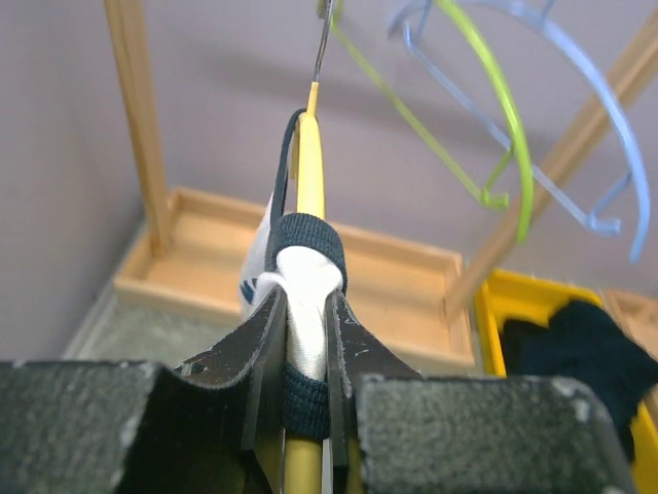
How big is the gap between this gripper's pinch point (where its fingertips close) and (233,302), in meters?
0.55

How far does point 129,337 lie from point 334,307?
1.910 ft

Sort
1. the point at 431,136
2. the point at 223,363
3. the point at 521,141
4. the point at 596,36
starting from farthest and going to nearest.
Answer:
the point at 431,136
the point at 596,36
the point at 521,141
the point at 223,363

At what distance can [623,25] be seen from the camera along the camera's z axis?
52.6 cm

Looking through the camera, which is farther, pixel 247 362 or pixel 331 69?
pixel 331 69

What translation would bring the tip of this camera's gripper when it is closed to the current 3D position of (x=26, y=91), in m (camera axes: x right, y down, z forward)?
(-0.315, -0.186, 0.274)

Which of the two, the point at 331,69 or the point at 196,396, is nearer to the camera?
the point at 196,396

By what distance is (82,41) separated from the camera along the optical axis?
501mm

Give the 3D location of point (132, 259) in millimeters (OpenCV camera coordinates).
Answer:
(-309, 16, 632)

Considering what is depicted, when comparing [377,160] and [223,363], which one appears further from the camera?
[377,160]

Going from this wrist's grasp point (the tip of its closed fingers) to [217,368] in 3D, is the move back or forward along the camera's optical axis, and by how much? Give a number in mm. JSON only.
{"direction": "back", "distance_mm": 74}

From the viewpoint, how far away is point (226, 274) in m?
0.71

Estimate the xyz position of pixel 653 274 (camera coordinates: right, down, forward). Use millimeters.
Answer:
(684, 52, 835)

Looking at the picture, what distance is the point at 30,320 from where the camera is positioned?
1.684 feet

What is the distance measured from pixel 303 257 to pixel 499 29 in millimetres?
563

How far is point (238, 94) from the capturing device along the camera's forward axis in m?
0.66

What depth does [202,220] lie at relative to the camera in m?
0.78

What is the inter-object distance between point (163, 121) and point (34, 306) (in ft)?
1.22

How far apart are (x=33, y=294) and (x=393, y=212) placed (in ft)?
1.97

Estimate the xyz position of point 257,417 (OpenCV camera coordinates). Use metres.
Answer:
(-0.012, 0.028, 0.067)

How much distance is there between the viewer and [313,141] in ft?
0.68

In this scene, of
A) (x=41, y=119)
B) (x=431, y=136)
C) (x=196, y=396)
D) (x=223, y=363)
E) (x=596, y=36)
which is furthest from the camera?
(x=431, y=136)

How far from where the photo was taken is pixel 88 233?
614 millimetres

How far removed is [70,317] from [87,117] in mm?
299

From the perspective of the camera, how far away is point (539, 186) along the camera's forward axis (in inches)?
19.52

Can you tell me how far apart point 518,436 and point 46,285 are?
636mm

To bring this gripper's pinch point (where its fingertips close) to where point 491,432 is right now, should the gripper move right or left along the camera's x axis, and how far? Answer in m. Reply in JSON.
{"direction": "right", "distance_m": 0.018}
